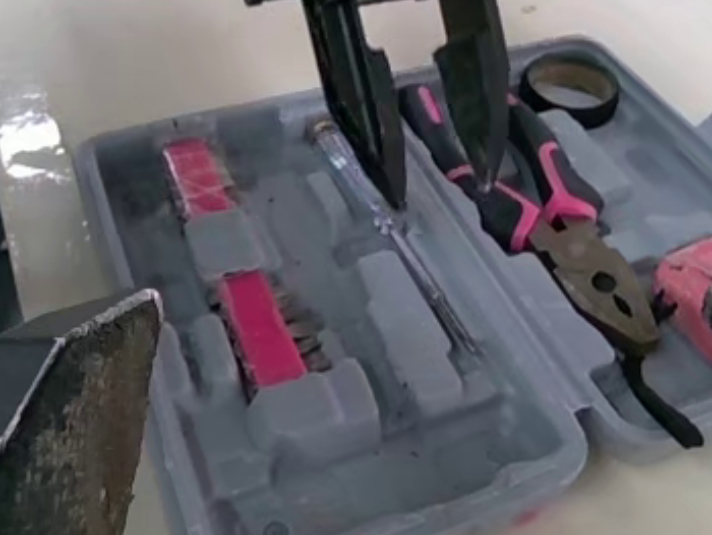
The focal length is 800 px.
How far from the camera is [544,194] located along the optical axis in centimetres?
31.1

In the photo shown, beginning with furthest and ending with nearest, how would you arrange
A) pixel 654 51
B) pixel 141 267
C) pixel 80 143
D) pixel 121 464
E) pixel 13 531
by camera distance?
1. pixel 654 51
2. pixel 80 143
3. pixel 141 267
4. pixel 121 464
5. pixel 13 531

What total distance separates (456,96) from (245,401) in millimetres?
121

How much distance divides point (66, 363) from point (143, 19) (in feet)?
1.246

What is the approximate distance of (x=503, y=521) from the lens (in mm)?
230

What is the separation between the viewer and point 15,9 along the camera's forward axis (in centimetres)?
42.4

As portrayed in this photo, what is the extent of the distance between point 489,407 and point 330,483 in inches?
2.20

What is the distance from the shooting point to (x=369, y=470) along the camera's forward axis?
0.241 m

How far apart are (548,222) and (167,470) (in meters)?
0.167

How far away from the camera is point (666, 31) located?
16.72 inches

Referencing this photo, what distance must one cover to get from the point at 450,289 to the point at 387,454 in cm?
6.4

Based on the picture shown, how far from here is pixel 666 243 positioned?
0.981 ft

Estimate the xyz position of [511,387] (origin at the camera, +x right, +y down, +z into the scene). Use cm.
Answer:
(5.0, 3.9, 25.4)

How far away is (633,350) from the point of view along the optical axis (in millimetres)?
268

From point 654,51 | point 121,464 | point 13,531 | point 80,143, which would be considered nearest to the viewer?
point 13,531

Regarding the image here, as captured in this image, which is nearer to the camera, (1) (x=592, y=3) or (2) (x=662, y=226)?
(2) (x=662, y=226)

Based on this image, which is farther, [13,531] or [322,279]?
[322,279]

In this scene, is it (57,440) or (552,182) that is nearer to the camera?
(57,440)

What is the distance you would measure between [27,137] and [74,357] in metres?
0.306

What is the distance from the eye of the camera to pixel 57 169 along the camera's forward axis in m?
0.335

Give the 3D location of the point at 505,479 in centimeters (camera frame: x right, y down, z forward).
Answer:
(4.3, 6.1, 22.8)

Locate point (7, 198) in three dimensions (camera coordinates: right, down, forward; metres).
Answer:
(-0.142, -0.028, 0.324)

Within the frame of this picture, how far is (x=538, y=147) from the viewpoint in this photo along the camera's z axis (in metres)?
0.325
